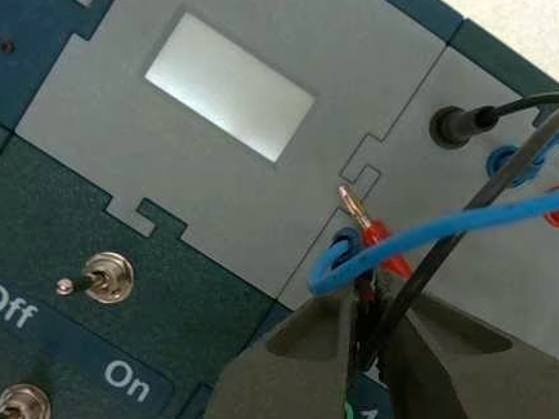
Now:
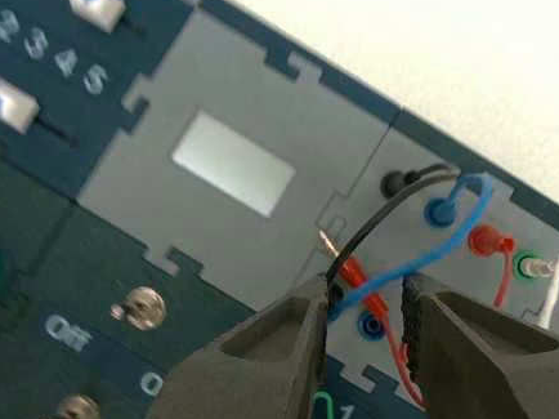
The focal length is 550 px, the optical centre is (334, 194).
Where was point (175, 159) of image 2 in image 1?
[151, 78]
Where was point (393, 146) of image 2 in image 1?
[449, 72]
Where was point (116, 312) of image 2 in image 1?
[70, 281]
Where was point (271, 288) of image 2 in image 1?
[276, 259]
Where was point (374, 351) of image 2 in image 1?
hidden
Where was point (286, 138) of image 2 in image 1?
[303, 55]
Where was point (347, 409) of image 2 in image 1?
[369, 414]
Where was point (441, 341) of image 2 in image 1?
on the gripper
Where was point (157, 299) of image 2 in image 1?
[125, 267]
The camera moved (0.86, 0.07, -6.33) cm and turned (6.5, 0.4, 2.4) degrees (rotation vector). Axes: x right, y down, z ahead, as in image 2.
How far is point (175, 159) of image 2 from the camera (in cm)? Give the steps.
In image 1: (151, 78)
Lens distortion: small
Corrected for the turn = (151, 78) rotated by (-6.5, -0.4, -2.4) degrees = (146, 149)
Shift in x = 146 - 175 = -29 px
Pixels from centre = 146 - 334 = -188 px
Depth = (focal length * move right - pixels from centre * move ahead) / shift = (550 * 0.86 - (-188) * (-6.33)) / (-29) = (473 - 1190.04) / (-29) = -717.04 / (-29) = 24.7 cm
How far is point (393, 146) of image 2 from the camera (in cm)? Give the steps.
In image 1: (449, 72)
Lens distortion: small
Corrected for the turn = (449, 72) rotated by (-6.5, -0.4, -2.4) degrees = (439, 132)
Shift in x = 439 - 393 = 46 px
Pixels from centre = 439 - 334 = 105 px
Depth = (focal length * move right - pixels from centre * move ahead) / shift = (550 * 0.86 - 105 * (-6.33)) / 46 = (473 - (-664.65)) / 46 = 1137.65 / 46 = 24.7 cm
